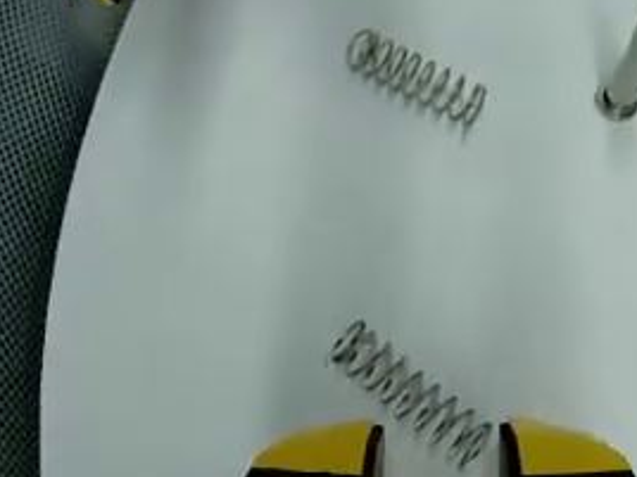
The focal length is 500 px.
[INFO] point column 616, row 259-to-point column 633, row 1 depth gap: 2.6 cm.
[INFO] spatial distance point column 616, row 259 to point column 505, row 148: 5.3 cm.
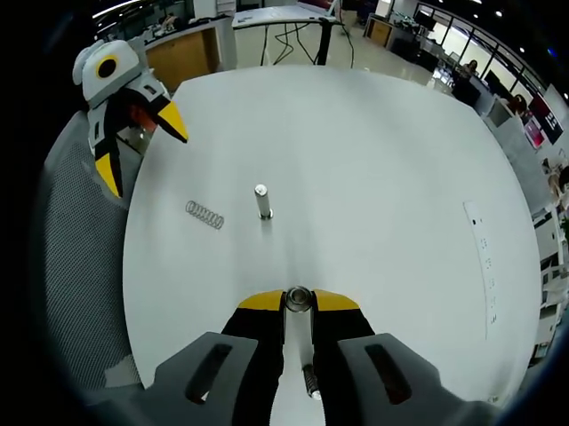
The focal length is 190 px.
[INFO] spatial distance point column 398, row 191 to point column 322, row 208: 12.4 cm.
